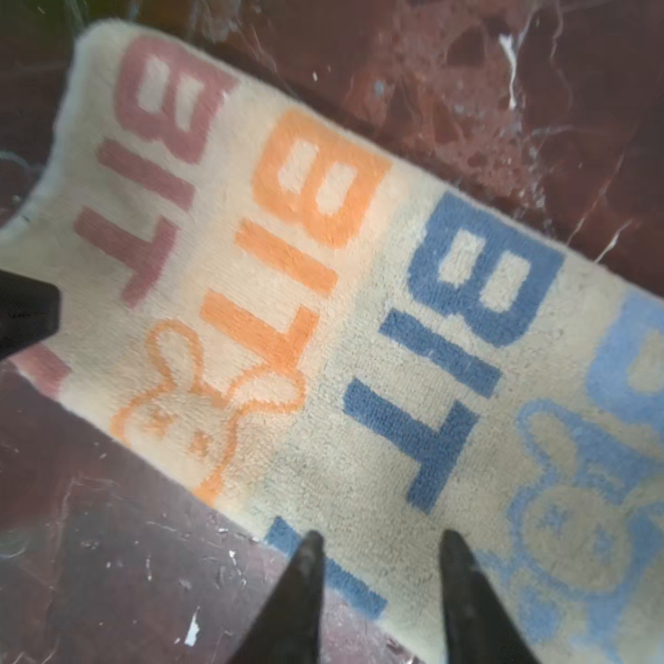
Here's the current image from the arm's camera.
Is the cream towel at 359,358 at a distance of less than 2 cm from the tips of the gripper fingers?

No

